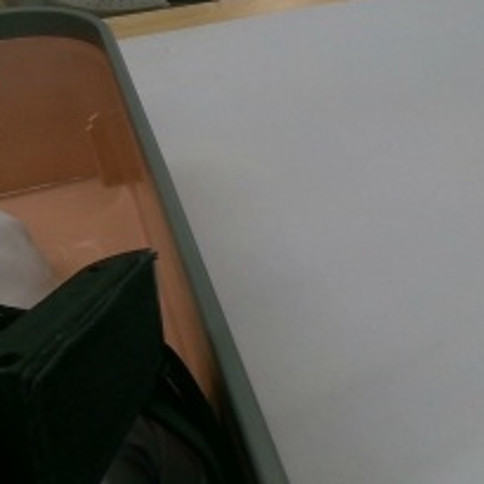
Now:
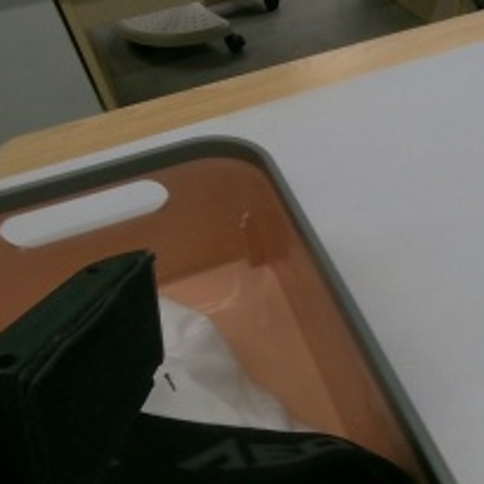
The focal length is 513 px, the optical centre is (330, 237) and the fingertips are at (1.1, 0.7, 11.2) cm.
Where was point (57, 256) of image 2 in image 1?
out of view
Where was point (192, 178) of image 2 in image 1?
[21, 61]
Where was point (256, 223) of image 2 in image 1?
[105, 129]
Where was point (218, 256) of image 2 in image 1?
[62, 168]
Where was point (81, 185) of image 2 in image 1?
out of view
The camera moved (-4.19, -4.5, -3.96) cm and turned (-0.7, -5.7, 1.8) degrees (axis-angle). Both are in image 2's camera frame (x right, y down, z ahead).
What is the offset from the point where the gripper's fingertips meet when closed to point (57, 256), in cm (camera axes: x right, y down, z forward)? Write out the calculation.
In image 1: out of view, so can't triangulate
Estimated depth ≈ 27.5 cm
Right of the camera ≈ -14.8 cm
Down from the camera ≈ 1.0 cm
Offset = (right, down, depth) − fingertips = (-14.8, 1.0, 27.5) − (1.1, 0.7, 11.2) = (-15.9, 0.3, 16.3) cm
Between the fingers? no
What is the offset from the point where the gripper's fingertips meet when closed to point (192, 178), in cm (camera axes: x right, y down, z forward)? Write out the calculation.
In image 1: (21, 61)
Lens distortion: small
Without the rotation = (21, 61) rotated by (0.7, 5.7, -1.8) degrees = (81, 72)
Parallax in x = 81 − 192 = -111 px
Pixels from centre = 81 − 330 = -249 px
Depth = (focal length × move right − pixels from centre × move ahead) / parallax = (513 × (-4.19) − (-249) × (-3.96)) / (-111) = (-2149.47 − 986.04) / (-111) = -3135.51 / (-111) = 28.2 cm
Right of the camera = (x − centre x) × depth / focal length = (192 − 330) × 28.2 / 513 = -7.6 cm
Down from the camera = (y − centre y) × depth / focal length = (178 − 237) × 28.2 / 513 = -3.2 cm
Offset = (right, down, depth) − fingertips = (-7.6, -3.2, 28.2) − (1.1, 0.7, 11.2) = (-8.7, -3.9, 17.0) cm
Between the fingers? no
